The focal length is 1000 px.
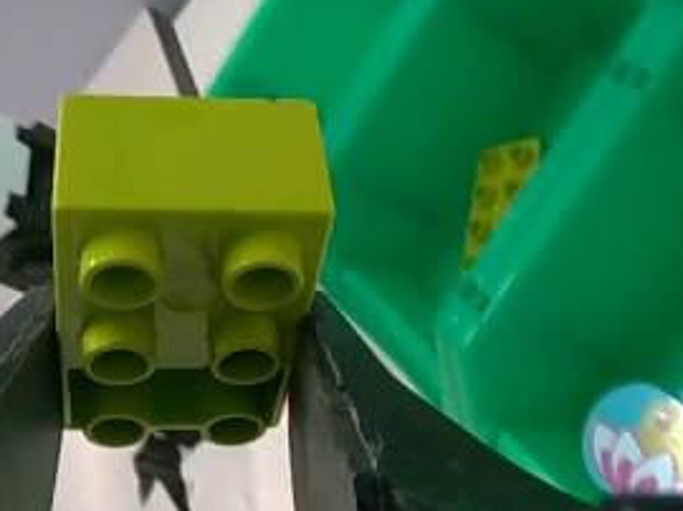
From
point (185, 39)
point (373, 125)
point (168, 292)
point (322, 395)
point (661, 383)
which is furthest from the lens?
point (185, 39)

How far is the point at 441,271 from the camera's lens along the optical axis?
0.471 m

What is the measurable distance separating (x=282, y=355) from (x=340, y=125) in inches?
12.07

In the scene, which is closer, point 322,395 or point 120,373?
point 322,395

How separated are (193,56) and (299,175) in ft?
2.097

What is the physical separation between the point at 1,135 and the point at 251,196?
1.366ft

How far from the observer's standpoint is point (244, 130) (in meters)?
0.124

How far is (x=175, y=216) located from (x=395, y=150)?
334 mm

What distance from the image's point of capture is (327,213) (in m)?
0.119

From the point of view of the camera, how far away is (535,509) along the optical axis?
0.075 metres

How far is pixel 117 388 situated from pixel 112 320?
19 millimetres

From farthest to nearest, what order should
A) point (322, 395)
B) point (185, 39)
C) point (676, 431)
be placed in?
point (185, 39), point (676, 431), point (322, 395)

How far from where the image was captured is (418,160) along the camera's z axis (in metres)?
0.452

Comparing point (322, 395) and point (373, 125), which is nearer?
point (322, 395)

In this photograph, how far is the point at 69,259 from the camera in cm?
11.9

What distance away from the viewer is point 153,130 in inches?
4.78

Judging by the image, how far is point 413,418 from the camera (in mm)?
96

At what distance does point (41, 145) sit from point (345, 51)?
0.570 ft

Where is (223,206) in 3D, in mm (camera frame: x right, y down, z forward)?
(-14, -6, 116)

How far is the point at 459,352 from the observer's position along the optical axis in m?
0.347

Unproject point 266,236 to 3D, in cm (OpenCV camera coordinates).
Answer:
(-0.9, -0.2, 11.9)

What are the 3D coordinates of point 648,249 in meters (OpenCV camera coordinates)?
(0.104, -0.003, 0.358)

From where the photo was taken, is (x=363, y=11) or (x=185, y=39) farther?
(x=185, y=39)
